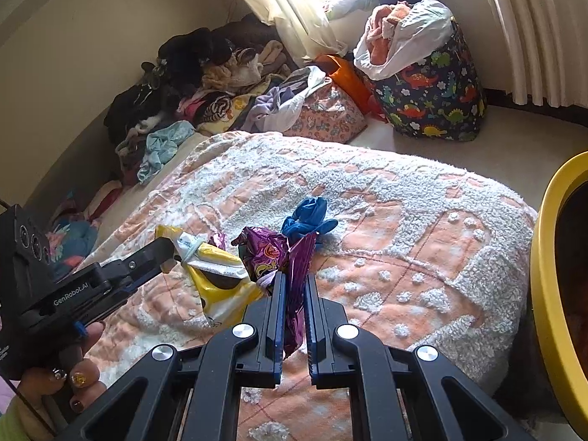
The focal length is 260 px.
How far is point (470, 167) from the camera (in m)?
0.825
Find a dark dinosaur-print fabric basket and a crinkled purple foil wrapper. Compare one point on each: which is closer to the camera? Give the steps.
Dark dinosaur-print fabric basket: pixel (435, 96), depth ≈ 82.2 cm
Crinkled purple foil wrapper: pixel (261, 247), depth ≈ 14.1 cm
Depths: 14.1 < 82.2
Closer to the camera: crinkled purple foil wrapper
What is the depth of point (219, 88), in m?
1.476
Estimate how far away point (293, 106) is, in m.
1.197
